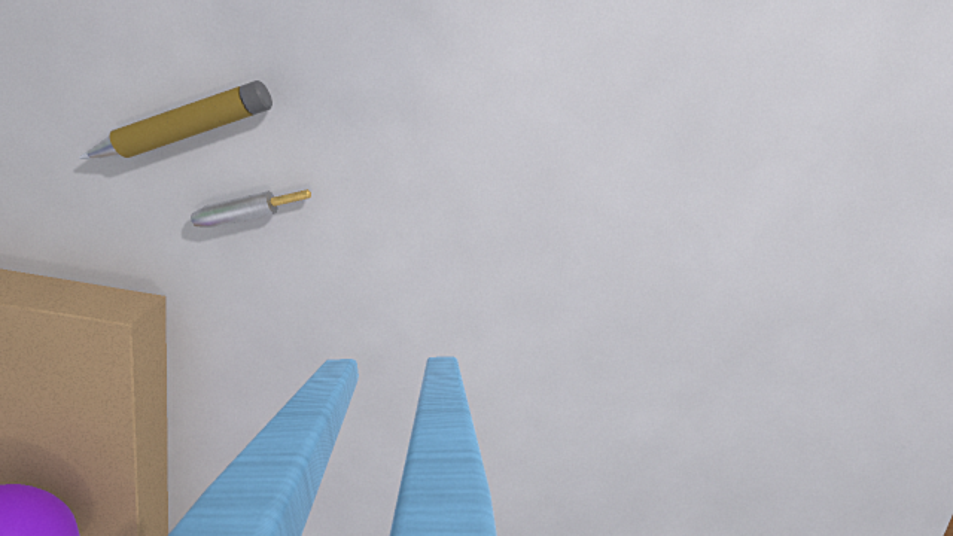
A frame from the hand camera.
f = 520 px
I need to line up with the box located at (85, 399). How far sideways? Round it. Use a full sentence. The lateral move that lines the hand up with the box is 16 centimetres to the left.
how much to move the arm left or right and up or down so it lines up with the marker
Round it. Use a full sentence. To face the marker head-on, the hand should translate 10 centimetres to the left and 5 centimetres up.
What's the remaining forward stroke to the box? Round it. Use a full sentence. The axial distance from the jaws to the box is 9 centimetres.
